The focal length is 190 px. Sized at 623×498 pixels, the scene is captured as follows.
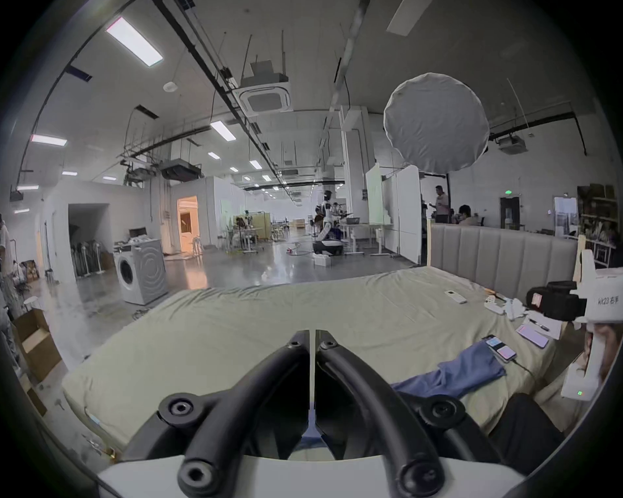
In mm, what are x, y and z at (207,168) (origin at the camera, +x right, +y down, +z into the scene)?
(-4386, -3404, 6620)

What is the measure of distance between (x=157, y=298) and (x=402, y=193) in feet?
14.909

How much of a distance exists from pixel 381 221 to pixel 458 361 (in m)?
3.942

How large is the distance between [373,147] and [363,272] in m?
5.422

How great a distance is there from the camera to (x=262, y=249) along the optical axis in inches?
231.64

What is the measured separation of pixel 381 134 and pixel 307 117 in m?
2.853

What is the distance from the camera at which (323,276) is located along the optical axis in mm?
2892

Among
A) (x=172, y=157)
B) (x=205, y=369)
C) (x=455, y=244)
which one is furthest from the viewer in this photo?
(x=172, y=157)

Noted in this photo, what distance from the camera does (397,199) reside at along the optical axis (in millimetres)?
3525

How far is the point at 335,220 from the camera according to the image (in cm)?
430.3

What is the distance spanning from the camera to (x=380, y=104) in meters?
4.853

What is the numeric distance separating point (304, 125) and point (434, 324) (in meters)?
7.902

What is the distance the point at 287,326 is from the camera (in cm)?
71.2

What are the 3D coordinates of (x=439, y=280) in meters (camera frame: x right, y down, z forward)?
(0.821, 0.201, 1.010)

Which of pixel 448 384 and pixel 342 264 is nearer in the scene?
pixel 448 384

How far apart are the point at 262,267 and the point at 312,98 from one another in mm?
5638

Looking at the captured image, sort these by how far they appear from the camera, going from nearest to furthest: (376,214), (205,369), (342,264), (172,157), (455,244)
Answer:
(205,369) < (455,244) < (342,264) < (376,214) < (172,157)

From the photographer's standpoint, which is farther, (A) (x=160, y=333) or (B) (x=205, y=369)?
(A) (x=160, y=333)

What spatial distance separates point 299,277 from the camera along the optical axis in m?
2.963

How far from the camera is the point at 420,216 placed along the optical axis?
2.672 metres

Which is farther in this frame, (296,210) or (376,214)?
(296,210)

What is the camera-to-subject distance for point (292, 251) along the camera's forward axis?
525.3 centimetres

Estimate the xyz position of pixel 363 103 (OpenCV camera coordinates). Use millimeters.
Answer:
(1761, -4987, 4955)
